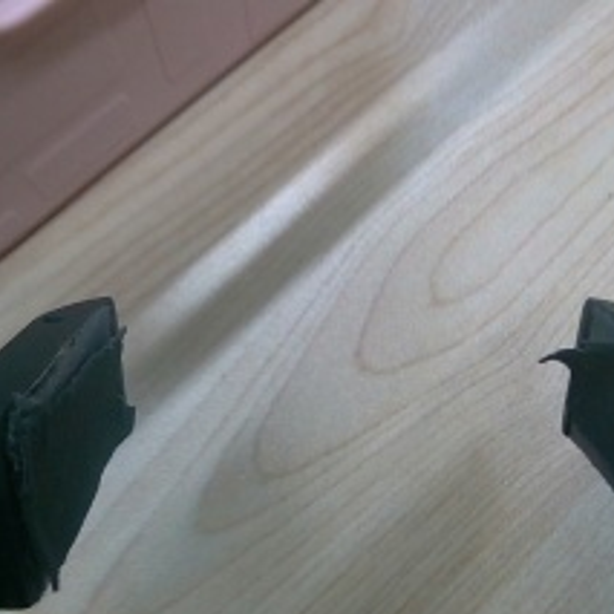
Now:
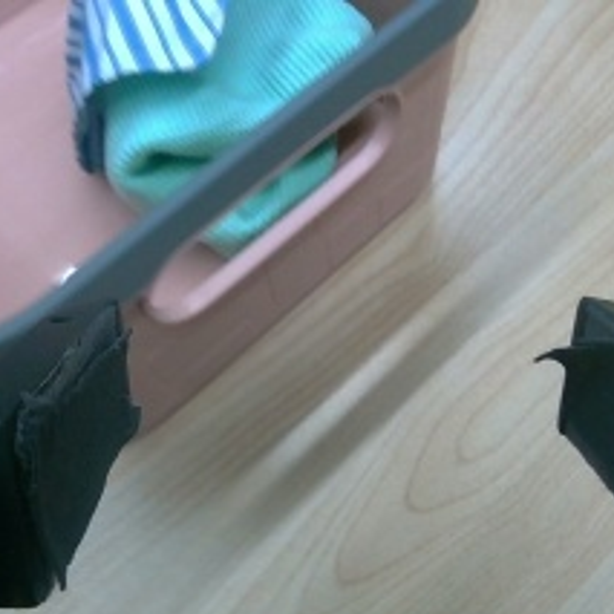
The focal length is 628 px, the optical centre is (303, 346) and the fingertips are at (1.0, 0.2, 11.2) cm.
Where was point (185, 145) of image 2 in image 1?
out of view
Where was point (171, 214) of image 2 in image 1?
out of view
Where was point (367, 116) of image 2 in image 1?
out of view
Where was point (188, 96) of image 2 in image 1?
out of view
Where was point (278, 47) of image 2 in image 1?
out of view
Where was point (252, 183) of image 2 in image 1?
out of view
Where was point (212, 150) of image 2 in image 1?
out of view
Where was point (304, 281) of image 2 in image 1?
[211, 54]
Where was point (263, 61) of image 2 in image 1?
out of view
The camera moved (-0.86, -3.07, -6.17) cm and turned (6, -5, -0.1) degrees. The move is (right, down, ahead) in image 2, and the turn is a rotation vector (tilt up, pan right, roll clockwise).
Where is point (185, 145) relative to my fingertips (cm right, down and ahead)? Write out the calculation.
Match in image 1: out of view, so can't triangulate
Estimated depth ≈ 18.8 cm
Right of the camera = (x - centre x) · depth / focal length = (185 - 303) · 18.8 / 628 = -3.5 cm
Down from the camera = (y - centre y) · depth / focal length = (145 - 346) · 18.8 / 628 = -6.0 cm
Offset = (right, down, depth) - fingertips = (-3.5, -6.0, 18.8) - (1.0, 0.2, 11.2) = (-4.5, -6.2, 7.6) cm
Would the fingertips close on that exact spot? no
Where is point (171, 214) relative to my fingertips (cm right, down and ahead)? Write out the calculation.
Match in image 1: out of view, so can't triangulate
Estimated depth ≈ 14.0 cm
Right of the camera = (x - centre x) · depth / focal length = (171 - 303) · 14.0 / 628 = -2.9 cm
Down from the camera = (y - centre y) · depth / focal length = (214 - 346) · 14.0 / 628 = -2.9 cm
Offset = (right, down, depth) - fingertips = (-2.9, -2.9, 14.0) - (1.0, 0.2, 11.2) = (-3.9, -3.1, 2.8) cm
Would the fingertips close on that exact spot? no
